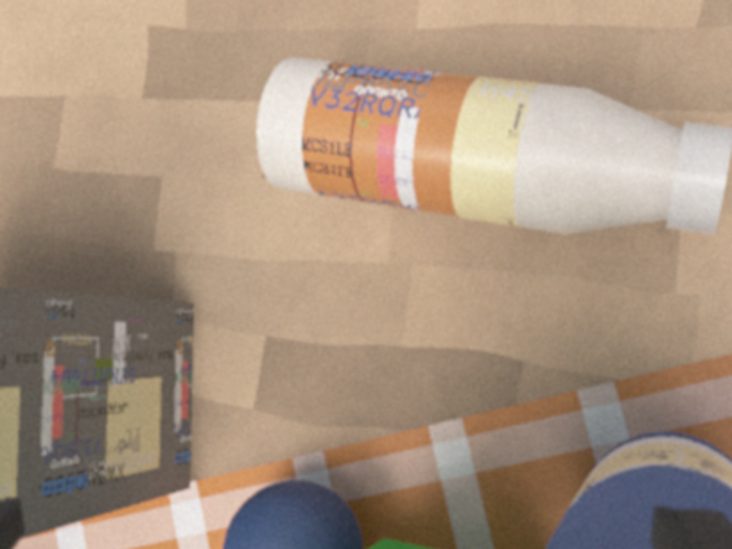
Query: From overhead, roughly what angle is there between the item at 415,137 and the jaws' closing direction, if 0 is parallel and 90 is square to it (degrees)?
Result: 10 degrees
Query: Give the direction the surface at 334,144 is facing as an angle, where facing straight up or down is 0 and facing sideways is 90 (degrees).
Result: 22 degrees
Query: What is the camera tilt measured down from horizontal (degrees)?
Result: 69 degrees
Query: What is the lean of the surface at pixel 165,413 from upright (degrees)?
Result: 0 degrees
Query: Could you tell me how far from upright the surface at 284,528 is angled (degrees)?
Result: 55 degrees
